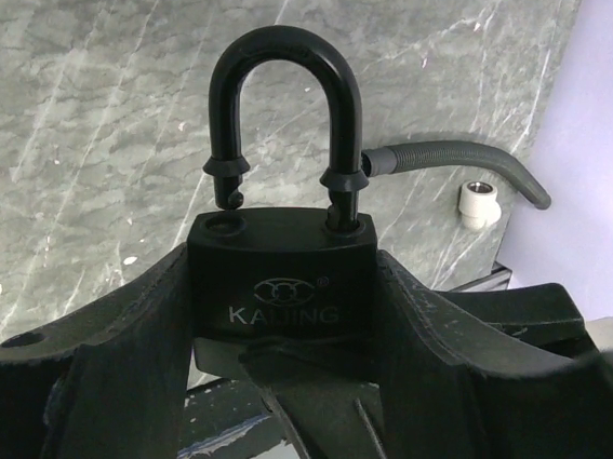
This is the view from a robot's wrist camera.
Along the gripper's pointing direction, the grey hose at (456, 157) lies ahead of the fingertips by 0.247 metres.
From the fingertips, the distance to the black padlock at (283, 270) comes to 0.026 metres.
